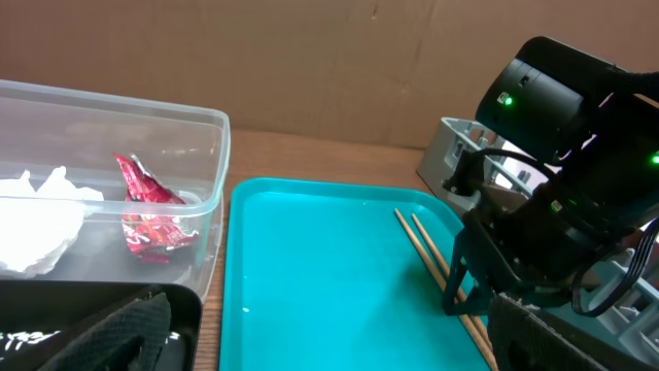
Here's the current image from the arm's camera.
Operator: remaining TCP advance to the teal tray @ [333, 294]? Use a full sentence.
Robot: For the fingertips to be even with the teal tray @ [333, 294], the arm must advance 16.9 cm.
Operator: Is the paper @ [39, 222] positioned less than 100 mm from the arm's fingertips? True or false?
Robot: false
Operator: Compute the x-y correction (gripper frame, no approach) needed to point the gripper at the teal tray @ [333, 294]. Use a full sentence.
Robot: The alignment correction needed for the teal tray @ [333, 294] in the end effector's frame is 0.3 cm to the right and 15.9 cm down.
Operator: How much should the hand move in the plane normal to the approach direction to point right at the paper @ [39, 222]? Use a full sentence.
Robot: The alignment correction needed for the paper @ [39, 222] in the gripper's own frame is 18.3 cm to the left and 4.0 cm down.
